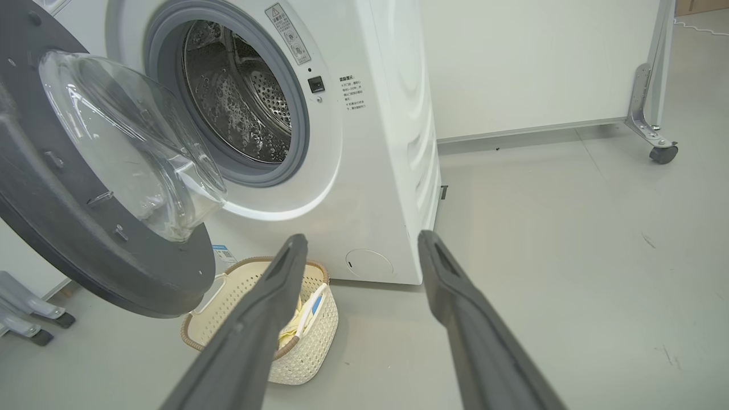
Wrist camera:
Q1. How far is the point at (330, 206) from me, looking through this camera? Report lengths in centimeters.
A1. That's 55.7 cm.

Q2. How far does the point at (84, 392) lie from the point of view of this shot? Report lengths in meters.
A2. Close to 0.662 m.

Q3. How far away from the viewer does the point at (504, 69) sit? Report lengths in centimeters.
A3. Depth: 89.1 cm.

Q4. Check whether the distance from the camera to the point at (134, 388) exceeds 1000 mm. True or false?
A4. False.

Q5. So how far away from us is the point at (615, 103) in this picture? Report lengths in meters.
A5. Looks like 0.869 m.

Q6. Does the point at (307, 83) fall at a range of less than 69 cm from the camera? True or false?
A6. True.

